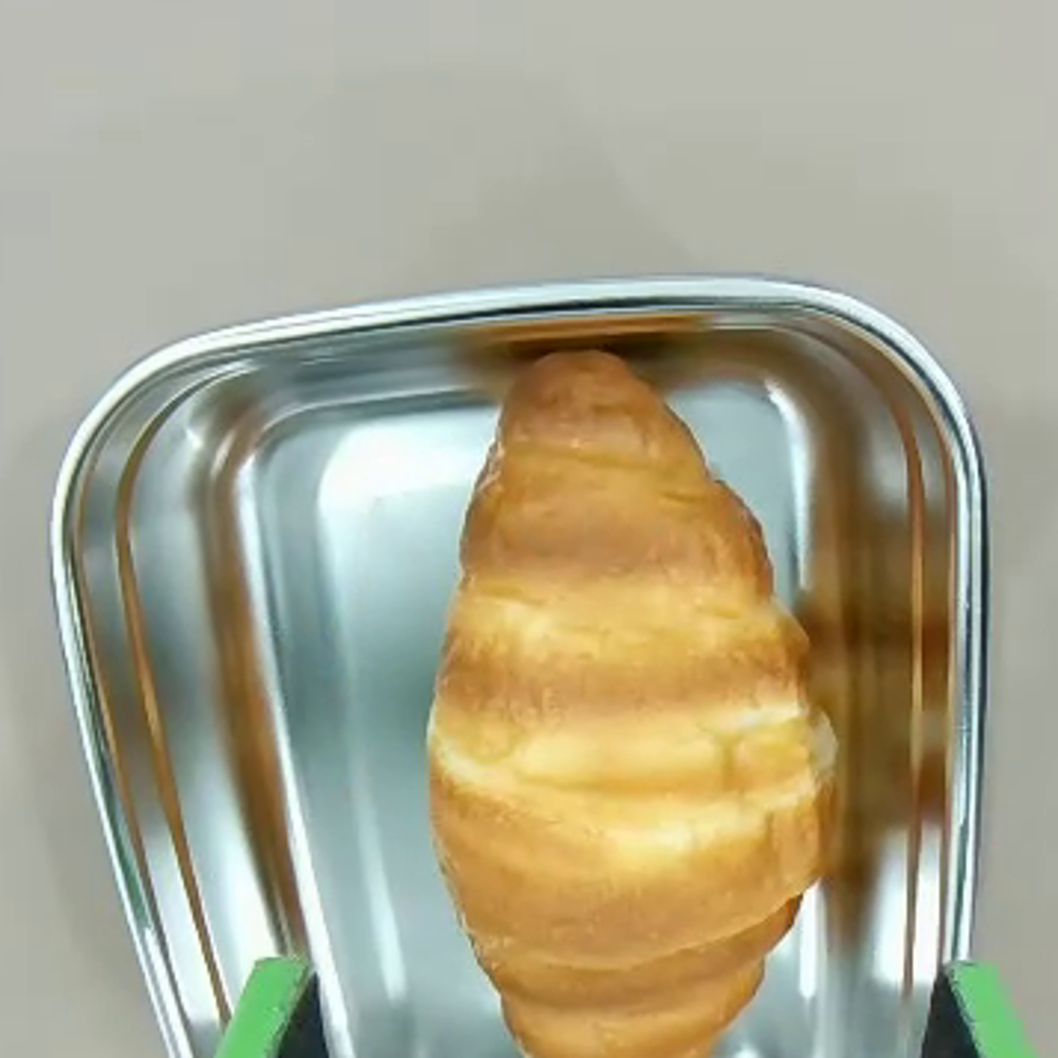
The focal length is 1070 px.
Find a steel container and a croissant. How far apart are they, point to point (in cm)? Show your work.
Steel container: at (161, 840), depth ~ 15.6 cm
Croissant: at (626, 742), depth ~ 15.1 cm
Gap across the image ~ 7.4 cm
Depth gap = 15.6 - 15.1 = 0.5 cm
Total distance = sqrt(gap across the image**2 + depth gap**2) = sqrt(7.4**2 + 0.5**2) = 7.4 cm
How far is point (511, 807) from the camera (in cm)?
15.5
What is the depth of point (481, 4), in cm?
16.4
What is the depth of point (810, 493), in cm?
18.5
